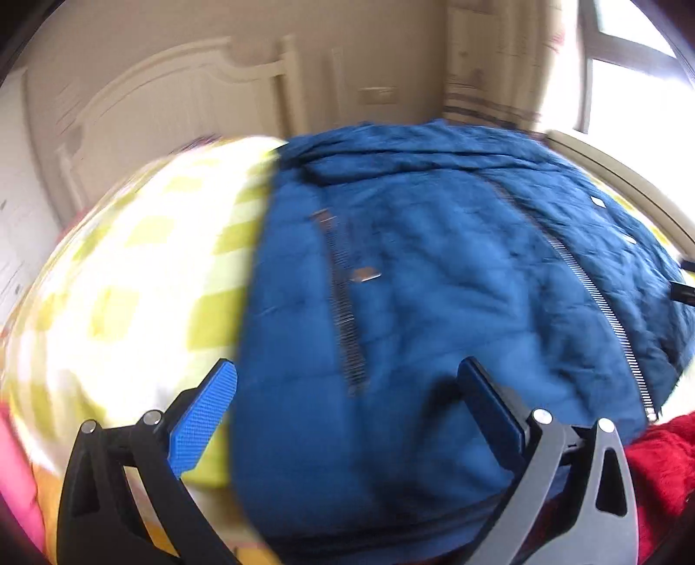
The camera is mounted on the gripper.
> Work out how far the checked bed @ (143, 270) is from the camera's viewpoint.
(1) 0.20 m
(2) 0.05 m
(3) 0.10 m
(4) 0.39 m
(1) 0.20 m
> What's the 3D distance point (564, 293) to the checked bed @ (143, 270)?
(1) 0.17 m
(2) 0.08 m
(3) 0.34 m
(3) 0.34 m
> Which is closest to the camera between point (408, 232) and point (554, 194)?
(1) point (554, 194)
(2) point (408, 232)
(2) point (408, 232)
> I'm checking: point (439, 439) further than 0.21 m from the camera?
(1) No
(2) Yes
(1) No
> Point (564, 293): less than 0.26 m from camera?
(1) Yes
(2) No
(1) Yes
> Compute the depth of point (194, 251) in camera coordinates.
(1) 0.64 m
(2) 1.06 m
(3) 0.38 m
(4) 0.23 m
(4) 0.23 m
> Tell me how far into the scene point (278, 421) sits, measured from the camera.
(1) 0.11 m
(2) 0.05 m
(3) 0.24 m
(1) 0.11 m
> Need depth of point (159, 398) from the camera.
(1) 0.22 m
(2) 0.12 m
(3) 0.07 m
(2) 0.12 m
